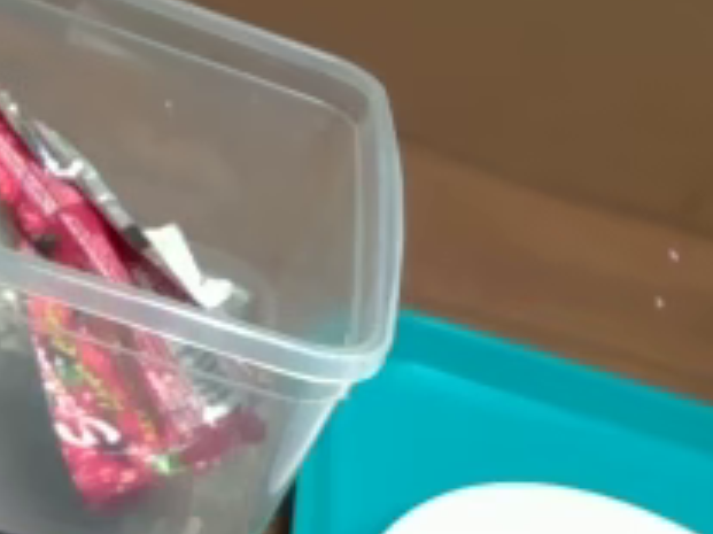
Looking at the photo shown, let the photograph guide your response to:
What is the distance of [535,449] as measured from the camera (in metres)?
0.428

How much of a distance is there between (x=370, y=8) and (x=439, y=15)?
3.7 cm

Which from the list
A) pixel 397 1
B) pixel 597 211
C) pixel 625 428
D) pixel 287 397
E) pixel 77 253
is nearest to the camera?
pixel 287 397

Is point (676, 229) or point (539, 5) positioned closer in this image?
point (539, 5)

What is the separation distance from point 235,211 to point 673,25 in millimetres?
313

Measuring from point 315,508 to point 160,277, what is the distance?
8.6 cm

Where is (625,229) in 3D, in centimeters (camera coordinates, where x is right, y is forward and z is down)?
(15.2, 64.5, -2.2)

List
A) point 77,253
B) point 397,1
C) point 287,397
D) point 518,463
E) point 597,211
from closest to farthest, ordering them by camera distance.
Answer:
1. point 287,397
2. point 77,253
3. point 518,463
4. point 397,1
5. point 597,211

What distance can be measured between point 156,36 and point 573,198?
0.340 meters

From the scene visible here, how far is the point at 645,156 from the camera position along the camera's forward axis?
2.129 ft

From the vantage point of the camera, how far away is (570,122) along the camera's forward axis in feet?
2.081

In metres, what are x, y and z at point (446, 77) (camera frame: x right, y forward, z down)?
(0.048, 0.617, -0.104)

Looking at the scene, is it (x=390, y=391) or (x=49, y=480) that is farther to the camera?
(x=390, y=391)

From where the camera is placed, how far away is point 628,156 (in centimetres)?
64.8

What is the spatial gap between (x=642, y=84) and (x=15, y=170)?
0.398m

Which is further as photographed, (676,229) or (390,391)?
(676,229)

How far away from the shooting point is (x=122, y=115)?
39.5cm

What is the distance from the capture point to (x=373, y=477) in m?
0.380

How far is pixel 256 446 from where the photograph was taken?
25.4 centimetres

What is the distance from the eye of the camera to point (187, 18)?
0.380 metres

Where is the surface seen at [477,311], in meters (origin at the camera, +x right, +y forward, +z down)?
(0.053, 0.505, 0.020)

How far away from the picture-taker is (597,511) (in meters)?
0.369

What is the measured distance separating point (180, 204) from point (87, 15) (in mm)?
75
